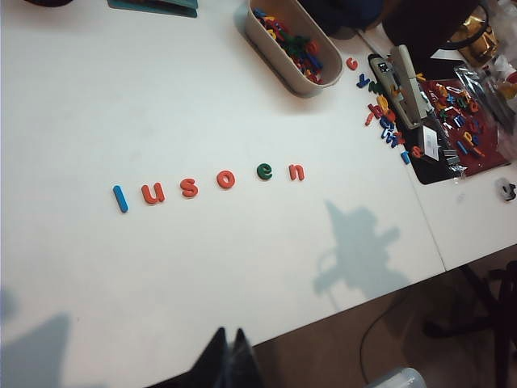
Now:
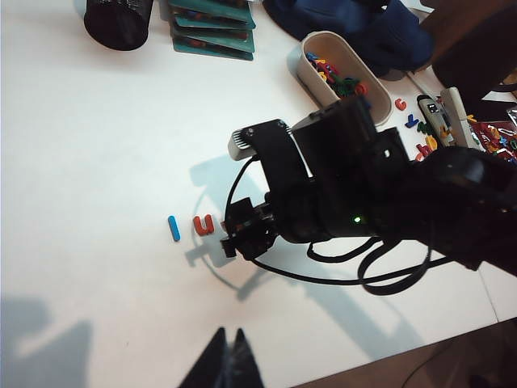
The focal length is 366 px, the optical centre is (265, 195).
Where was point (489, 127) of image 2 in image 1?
[437, 85]
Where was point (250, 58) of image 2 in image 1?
[194, 15]
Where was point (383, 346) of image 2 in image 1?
[339, 300]
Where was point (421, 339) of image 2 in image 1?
[375, 291]
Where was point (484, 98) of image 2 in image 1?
[432, 56]
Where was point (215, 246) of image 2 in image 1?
[168, 215]
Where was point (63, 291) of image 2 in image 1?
[2, 271]
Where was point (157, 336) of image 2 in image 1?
[110, 310]
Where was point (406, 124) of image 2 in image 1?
[358, 84]
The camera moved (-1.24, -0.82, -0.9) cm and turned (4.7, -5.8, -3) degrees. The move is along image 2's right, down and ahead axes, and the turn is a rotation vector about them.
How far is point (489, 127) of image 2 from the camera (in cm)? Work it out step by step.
Same point in image 1: (437, 85)
Lens distortion: small
With the camera's turn undone = (437, 85) rotated by (-4.7, 5.8, 3) degrees = (486, 122)
Shift in y = 122 - 127 = -5 px, too small to triangulate
Depth by eye ~ 79.7 cm
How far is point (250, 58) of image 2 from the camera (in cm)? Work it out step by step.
Same point in image 1: (194, 15)
Lens distortion: small
With the camera's turn undone = (194, 15) rotated by (-4.7, 5.8, 3) degrees = (242, 51)
Shift in x = 242 - 250 = -8 px, too small to triangulate
Depth by eye ~ 60.2 cm
